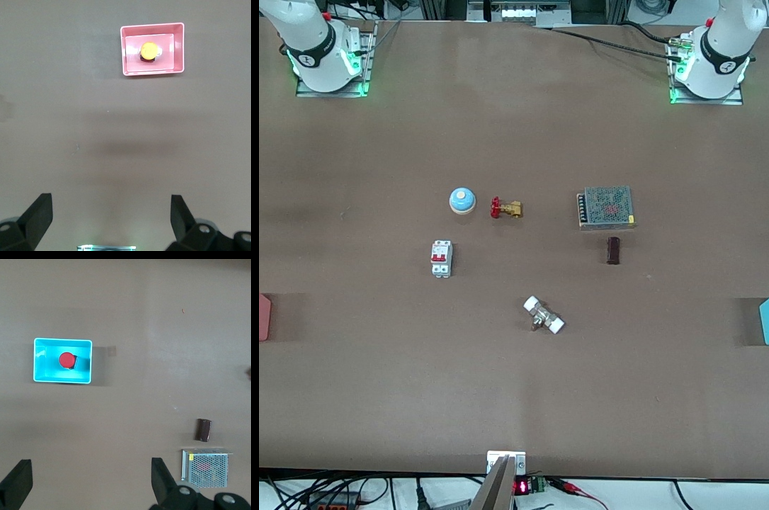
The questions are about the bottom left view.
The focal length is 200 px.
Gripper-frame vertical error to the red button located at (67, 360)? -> 9.6 centimeters up
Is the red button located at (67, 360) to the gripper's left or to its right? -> left
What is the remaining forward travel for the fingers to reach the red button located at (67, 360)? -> 33.6 centimeters
